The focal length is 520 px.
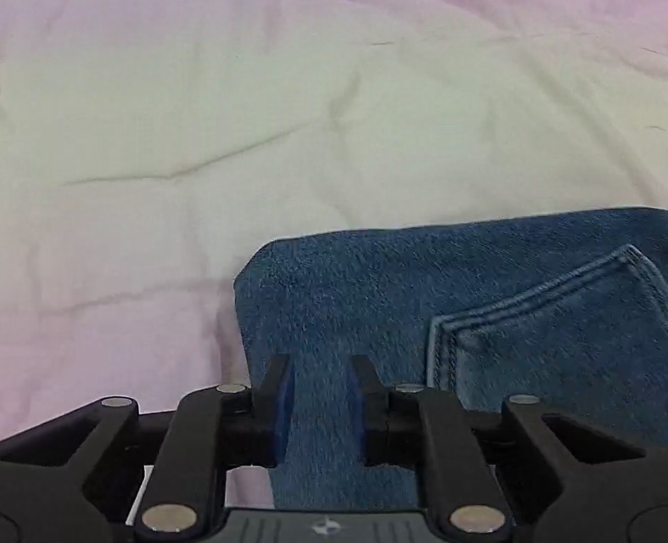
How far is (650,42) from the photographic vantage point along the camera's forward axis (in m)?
0.429

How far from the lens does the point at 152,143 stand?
267 millimetres

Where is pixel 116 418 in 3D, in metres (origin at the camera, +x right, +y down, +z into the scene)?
(-0.040, 0.028, 0.090)

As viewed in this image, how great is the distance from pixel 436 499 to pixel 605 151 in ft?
1.002

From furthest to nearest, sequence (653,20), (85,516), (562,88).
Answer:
(653,20) → (562,88) → (85,516)

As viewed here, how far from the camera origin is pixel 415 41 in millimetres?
350

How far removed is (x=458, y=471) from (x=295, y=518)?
0.027 m

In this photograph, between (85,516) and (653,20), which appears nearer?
(85,516)

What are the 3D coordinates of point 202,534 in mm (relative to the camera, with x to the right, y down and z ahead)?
(-17, 35, 62)

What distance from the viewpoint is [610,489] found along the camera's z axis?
6.4cm

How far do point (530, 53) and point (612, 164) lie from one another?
122 millimetres

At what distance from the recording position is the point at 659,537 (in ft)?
0.172

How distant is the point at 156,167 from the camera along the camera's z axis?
26.4cm

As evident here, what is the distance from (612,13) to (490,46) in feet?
0.701

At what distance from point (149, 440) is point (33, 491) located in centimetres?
3.3

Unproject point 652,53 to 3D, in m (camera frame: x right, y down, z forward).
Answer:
(0.310, -0.206, 0.414)

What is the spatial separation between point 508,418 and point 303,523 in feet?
0.165

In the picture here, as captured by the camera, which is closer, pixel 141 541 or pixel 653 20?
pixel 141 541

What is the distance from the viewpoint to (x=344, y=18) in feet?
1.173

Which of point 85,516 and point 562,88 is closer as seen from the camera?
point 85,516

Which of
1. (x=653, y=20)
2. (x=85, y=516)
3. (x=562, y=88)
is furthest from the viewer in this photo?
(x=653, y=20)

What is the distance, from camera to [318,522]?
2.51 inches

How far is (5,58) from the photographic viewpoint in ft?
0.969
